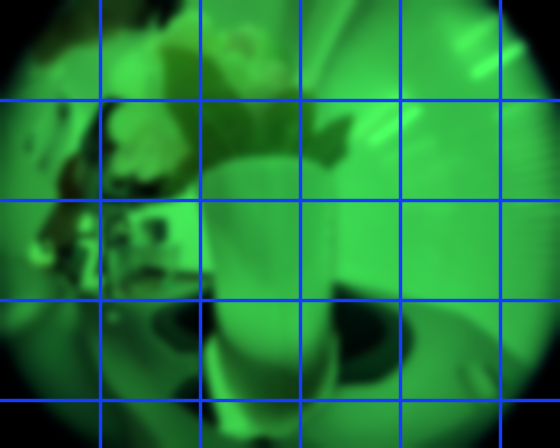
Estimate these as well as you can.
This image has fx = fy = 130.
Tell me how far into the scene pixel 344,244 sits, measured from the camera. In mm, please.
687 mm
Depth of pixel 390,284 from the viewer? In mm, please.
384 mm
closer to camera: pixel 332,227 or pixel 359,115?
pixel 359,115
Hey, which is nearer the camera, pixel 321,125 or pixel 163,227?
pixel 321,125
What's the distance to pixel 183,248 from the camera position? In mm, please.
2635 mm
